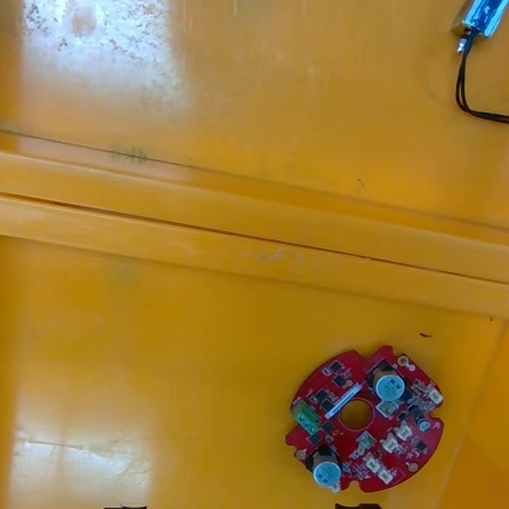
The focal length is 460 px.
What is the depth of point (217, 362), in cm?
26.8
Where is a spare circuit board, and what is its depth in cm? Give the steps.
Pixel: (385, 432)
Edge pixels: (310, 472), (421, 369)
Span in pixels = √((421 - 310)² + (472 - 369)²) = 151 px
True span ≈ 8.9 cm
Depth = focal length × true span / span in pixels = 460 × 8.9 / 151 = 27.1 cm
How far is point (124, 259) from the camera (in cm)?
24.6
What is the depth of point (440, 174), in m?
0.243
